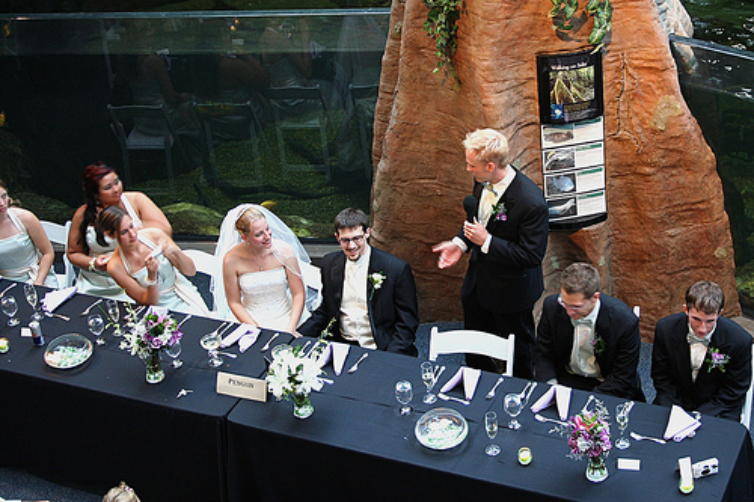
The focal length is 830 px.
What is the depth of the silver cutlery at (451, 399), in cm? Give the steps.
Opposite edges: (436, 395), (469, 404)
Real size ~ 16.6 cm
Size in pixels = sqrt((469 - 436)**2 + (404 - 395)**2) = 34 px
Depth = focal length * real size / size in pixels = 830 * 16.6 / 34 = 405.2 cm
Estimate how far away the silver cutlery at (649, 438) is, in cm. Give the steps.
Opposite edges: (629, 435), (665, 443)
Real size ~ 16.3 cm
Size in pixels = sqrt((665 - 629)**2 + (443 - 435)**2) = 37 px
Depth = focal length * real size / size in pixels = 830 * 16.3 / 37 = 365.6 cm
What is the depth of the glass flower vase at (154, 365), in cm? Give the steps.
Opposite edges: (153, 350), (155, 384)
Real size ~ 17.6 cm
Size in pixels = sqrt((155 - 153)**2 + (384 - 350)**2) = 34 px
Depth = focal length * real size / size in pixels = 830 * 17.6 / 34 = 429.6 cm
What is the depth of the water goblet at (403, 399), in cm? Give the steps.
Opposite edges: (401, 380), (407, 415)
Real size ~ 16.7 cm
Size in pixels = sqrt((407 - 401)**2 + (415 - 380)**2) = 36 px
Depth = focal length * real size / size in pixels = 830 * 16.7 / 36 = 385.0 cm
